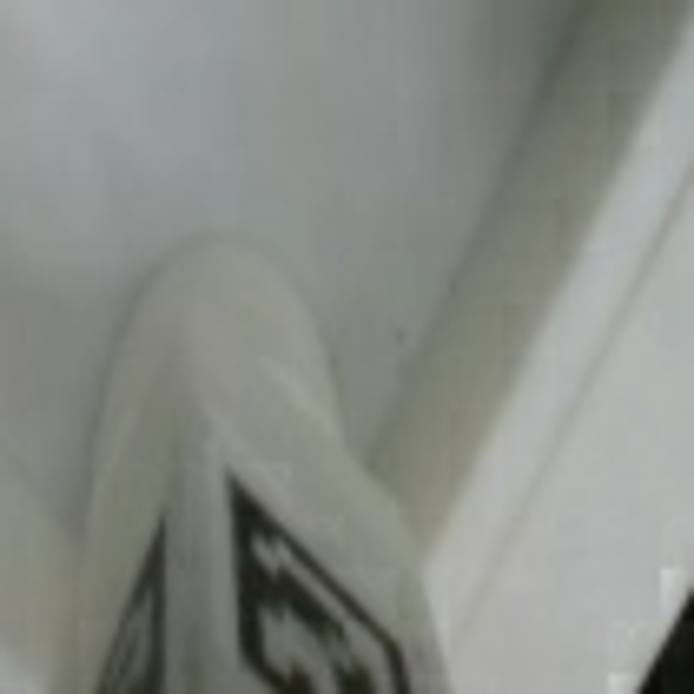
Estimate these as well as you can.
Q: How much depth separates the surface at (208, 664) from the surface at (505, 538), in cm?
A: Roughly 5.2 centimetres.
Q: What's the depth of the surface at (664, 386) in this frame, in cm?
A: Roughly 12.5 centimetres.
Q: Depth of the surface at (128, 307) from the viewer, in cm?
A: Roughly 14.0 centimetres.
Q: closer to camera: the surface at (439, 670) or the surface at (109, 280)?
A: The surface at (439, 670).
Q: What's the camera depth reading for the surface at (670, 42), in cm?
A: Roughly 11.9 centimetres.
